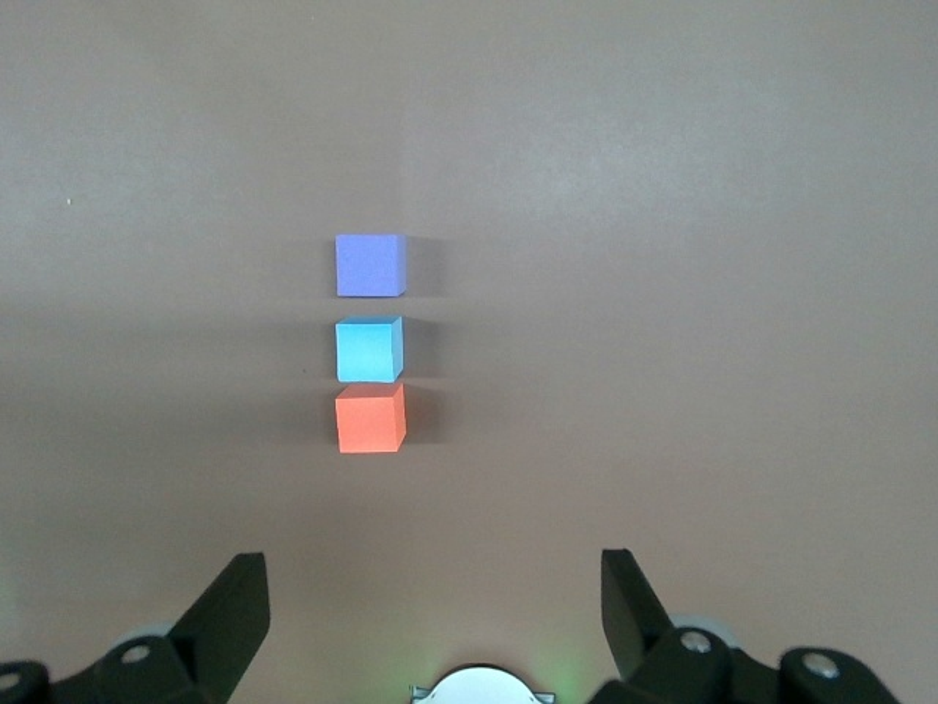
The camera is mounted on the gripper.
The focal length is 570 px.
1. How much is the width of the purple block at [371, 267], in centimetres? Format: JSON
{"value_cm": 6.9}
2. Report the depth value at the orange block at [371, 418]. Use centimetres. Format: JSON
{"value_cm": 59.4}
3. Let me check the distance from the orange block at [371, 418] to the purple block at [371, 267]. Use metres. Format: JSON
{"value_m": 0.157}
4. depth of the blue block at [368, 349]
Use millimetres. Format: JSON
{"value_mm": 577}
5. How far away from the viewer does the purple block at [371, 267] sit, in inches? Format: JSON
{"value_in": 22.0}
